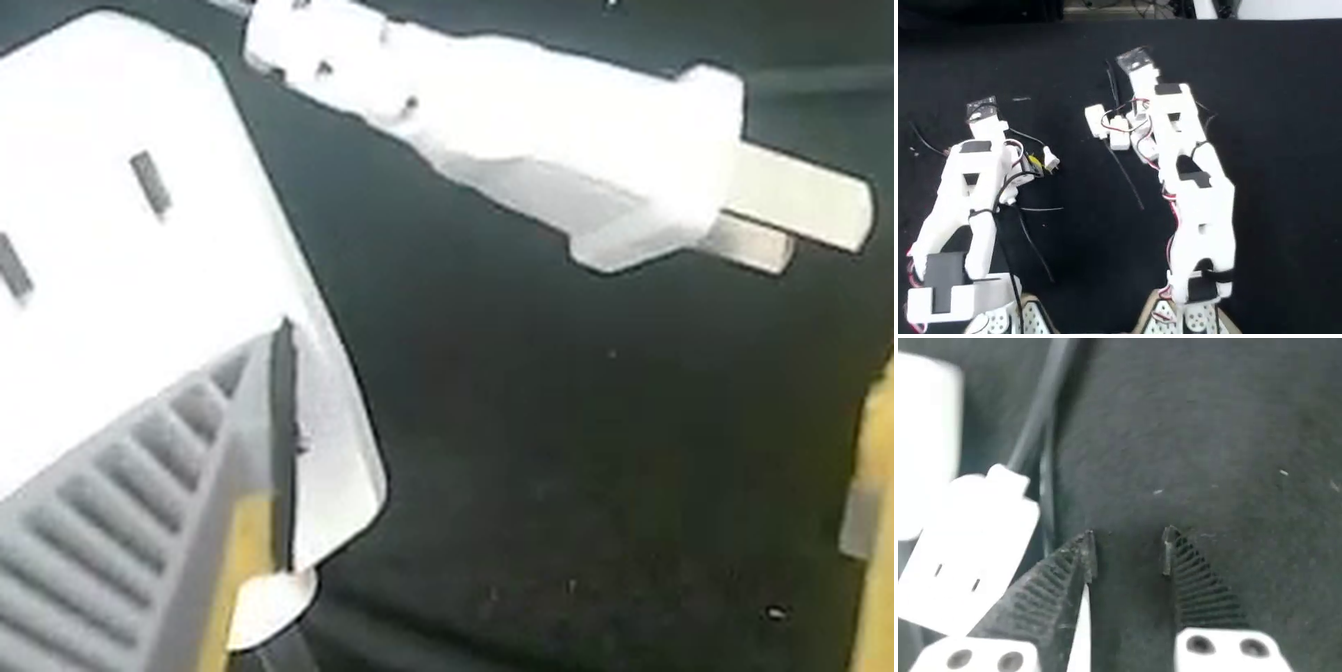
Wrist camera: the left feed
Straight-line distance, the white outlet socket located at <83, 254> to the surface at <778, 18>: 6.8 centimeters.
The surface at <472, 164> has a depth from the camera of 13.5 centimeters.
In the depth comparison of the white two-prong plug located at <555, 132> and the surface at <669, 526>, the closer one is the white two-prong plug located at <555, 132>.
